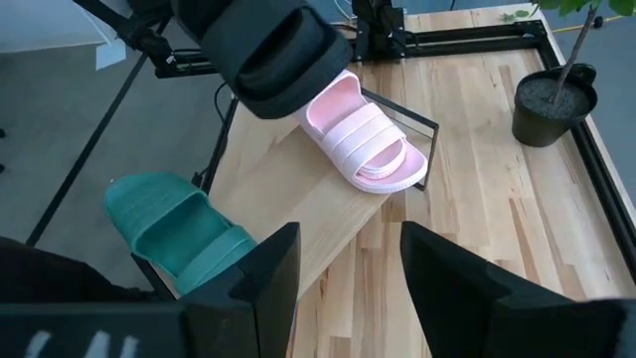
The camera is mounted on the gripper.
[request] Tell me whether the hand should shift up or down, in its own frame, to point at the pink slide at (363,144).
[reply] Move the gripper down.
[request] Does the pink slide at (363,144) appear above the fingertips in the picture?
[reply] Yes.
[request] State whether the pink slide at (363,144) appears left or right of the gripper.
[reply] Right, no doubt.
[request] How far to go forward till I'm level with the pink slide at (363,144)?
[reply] I'd say 12.8 inches.
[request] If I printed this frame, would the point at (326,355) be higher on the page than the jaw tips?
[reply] No.
